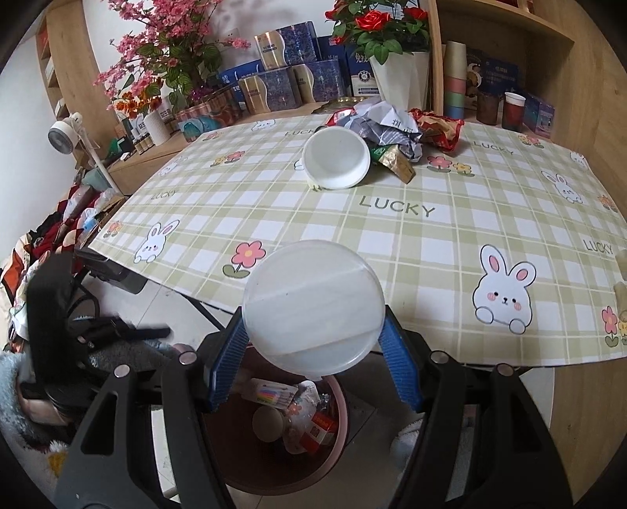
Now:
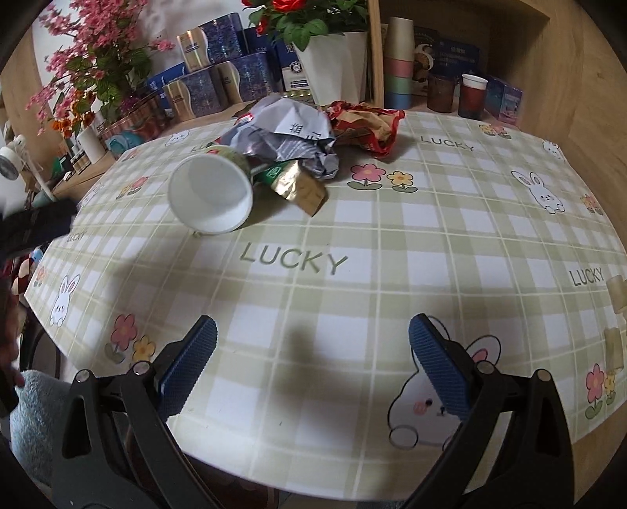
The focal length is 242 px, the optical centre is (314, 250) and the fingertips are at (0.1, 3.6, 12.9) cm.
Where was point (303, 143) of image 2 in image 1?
[400, 134]
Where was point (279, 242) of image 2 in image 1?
[387, 197]
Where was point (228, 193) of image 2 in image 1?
[340, 163]
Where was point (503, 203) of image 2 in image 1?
[534, 190]
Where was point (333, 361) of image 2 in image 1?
[434, 264]
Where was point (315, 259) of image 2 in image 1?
[414, 208]
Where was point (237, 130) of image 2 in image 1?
[350, 118]
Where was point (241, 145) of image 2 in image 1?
[354, 129]
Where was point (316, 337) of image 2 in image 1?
[422, 250]
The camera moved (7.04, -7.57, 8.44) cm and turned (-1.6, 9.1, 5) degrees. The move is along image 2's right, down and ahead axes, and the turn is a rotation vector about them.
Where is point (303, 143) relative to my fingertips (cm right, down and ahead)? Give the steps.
In image 1: (400, 134)
Lens distortion: too large to triangulate
Depth ~ 22.7 cm
Right of the camera ~ -1.1 cm
Down from the camera ~ -10.9 cm
Offset = (right, down, depth) - fingertips = (-1.1, -10.9, 22.7) - (0.1, 3.6, 12.9) = (-1.2, -14.5, 9.8) cm
If I closed now, would that point be between the fingertips? no
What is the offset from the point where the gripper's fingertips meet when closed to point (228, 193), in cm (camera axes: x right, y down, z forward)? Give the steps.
In image 1: (340, 163)
Lens distortion: too large to triangulate
Depth ~ 21.2 cm
Right of the camera ~ -8.1 cm
Down from the camera ~ -5.4 cm
Offset = (right, down, depth) - fingertips = (-8.1, -5.4, 21.2) - (0.1, 3.6, 12.9) = (-8.2, -9.0, 8.3) cm
If I closed now, would that point be between the fingertips? no
